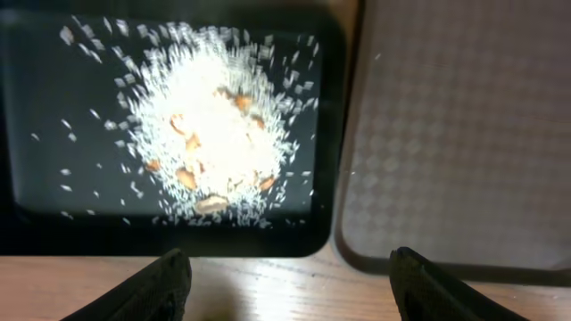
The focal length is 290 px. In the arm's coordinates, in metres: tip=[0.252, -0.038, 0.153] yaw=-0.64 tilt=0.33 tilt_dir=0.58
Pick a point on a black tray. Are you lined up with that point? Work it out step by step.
Black tray: at (38, 232)
Going straight down, the gripper lands at: (265, 173)
Offset right in the image ≈ -0.186 m
Offset up in the image ≈ -0.046 m
Image right, in the arm's axes = (cos(yaw), sin(yaw)) = (cos(-0.64), sin(-0.64)) = (0.802, -0.597)
Image up, in the arm's axes = (-sin(yaw), cos(yaw)) = (0.597, 0.802)
Move = offset right × image right + offset up × image up = -0.186 × (0.802, -0.597) + (-0.046) × (0.597, 0.802) = (-0.177, 0.074) m
New position = tip + move = (0.252, -0.038) + (-0.177, 0.074) = (0.075, 0.036) m
Distance to move = √((-0.177)² + 0.074²) = 0.192 m
Lined up (within 0.02 m)? 0.192 ≥ 0.02, so no
